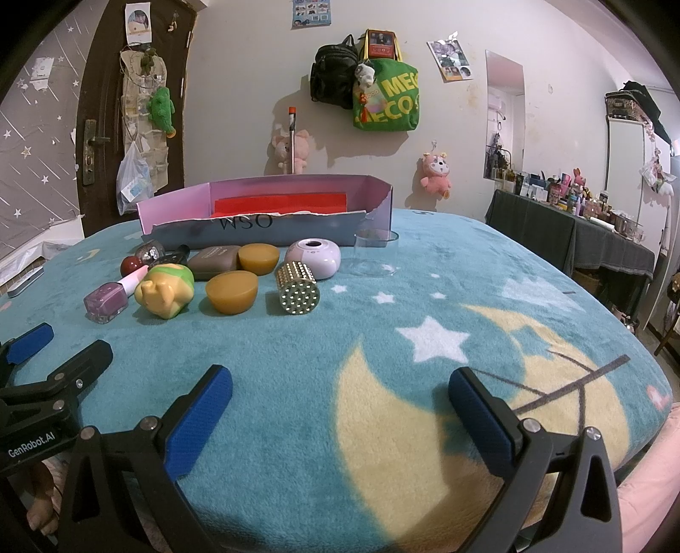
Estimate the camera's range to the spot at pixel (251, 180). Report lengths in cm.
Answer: 43.3 cm.
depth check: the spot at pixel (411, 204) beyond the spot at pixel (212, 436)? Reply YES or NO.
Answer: YES.
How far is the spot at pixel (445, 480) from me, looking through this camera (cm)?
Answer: 7.0 cm.
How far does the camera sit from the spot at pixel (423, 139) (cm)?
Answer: 116.4 cm.
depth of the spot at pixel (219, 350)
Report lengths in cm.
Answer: 13.1 cm.
